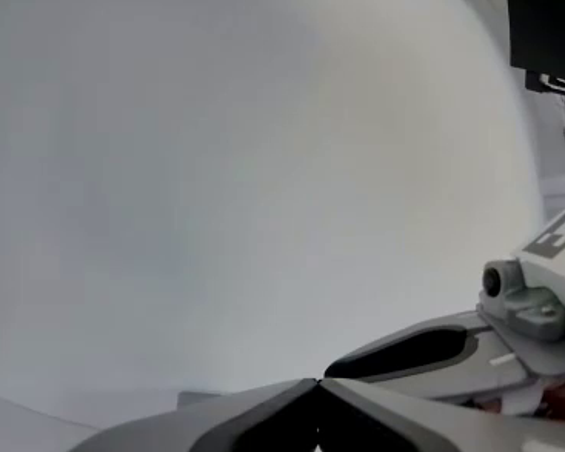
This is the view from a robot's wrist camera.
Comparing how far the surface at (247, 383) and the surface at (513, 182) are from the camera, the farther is the surface at (513, 182).
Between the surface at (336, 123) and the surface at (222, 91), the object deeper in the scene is the surface at (336, 123).
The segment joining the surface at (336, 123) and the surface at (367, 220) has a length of 0.152 m.
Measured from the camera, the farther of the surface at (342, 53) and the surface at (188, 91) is the surface at (342, 53).
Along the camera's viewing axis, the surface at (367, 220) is 0.333 m out.
